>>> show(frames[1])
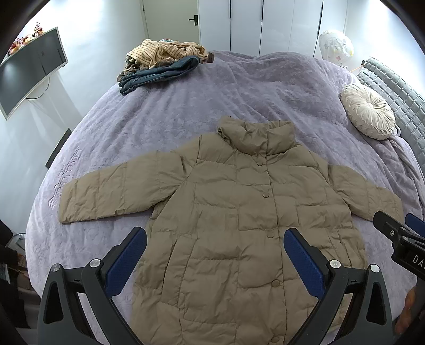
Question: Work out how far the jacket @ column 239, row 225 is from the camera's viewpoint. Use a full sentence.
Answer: The jacket @ column 239, row 225 has a depth from the camera of 33.1 centimeters.

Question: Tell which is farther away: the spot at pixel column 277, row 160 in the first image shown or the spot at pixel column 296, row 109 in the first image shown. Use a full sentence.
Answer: Of the spot at pixel column 277, row 160 in the first image shown and the spot at pixel column 296, row 109 in the first image shown, the more remote from the camera is the spot at pixel column 296, row 109 in the first image shown.

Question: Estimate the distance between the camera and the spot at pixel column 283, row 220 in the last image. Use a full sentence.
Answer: Measured from the camera, the spot at pixel column 283, row 220 in the last image is 33.6 centimeters away.

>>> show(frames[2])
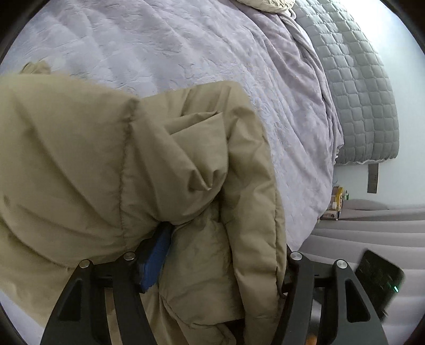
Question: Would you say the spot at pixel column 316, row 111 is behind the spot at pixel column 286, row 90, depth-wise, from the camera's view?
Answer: yes

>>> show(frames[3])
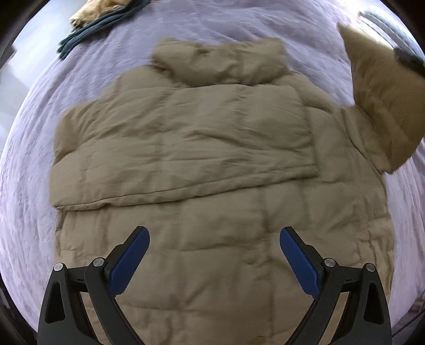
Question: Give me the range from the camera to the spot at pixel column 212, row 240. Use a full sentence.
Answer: The spot at pixel column 212, row 240 sits 16.2 centimeters from the camera.

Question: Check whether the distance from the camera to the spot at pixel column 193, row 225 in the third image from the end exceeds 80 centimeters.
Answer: no

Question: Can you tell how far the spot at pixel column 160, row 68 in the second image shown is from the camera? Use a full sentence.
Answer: From the look of it, the spot at pixel column 160, row 68 in the second image shown is 16.4 centimeters from the camera.

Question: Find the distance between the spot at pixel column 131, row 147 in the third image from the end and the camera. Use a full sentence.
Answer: Relative to the camera, the spot at pixel column 131, row 147 in the third image from the end sits at a depth of 48.1 centimeters.

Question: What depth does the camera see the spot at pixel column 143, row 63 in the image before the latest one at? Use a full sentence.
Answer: From the look of it, the spot at pixel column 143, row 63 in the image before the latest one is 15.0 centimeters from the camera.

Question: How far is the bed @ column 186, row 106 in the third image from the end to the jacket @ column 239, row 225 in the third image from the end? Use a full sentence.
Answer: The 3D distance between the bed @ column 186, row 106 in the third image from the end and the jacket @ column 239, row 225 in the third image from the end comes to 49.7 centimeters.

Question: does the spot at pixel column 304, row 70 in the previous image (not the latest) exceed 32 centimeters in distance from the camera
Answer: yes

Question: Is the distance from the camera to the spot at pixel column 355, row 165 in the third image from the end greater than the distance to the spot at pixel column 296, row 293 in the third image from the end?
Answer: yes

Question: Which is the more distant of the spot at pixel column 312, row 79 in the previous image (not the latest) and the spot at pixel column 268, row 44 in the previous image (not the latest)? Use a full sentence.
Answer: Checking the spot at pixel column 312, row 79 in the previous image (not the latest) against the spot at pixel column 268, row 44 in the previous image (not the latest), the farther from the camera turns out to be the spot at pixel column 312, row 79 in the previous image (not the latest).

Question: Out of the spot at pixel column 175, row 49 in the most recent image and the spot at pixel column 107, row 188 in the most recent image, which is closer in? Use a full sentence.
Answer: Between the spot at pixel column 175, row 49 in the most recent image and the spot at pixel column 107, row 188 in the most recent image, the one closer to the camera is the spot at pixel column 107, row 188 in the most recent image.

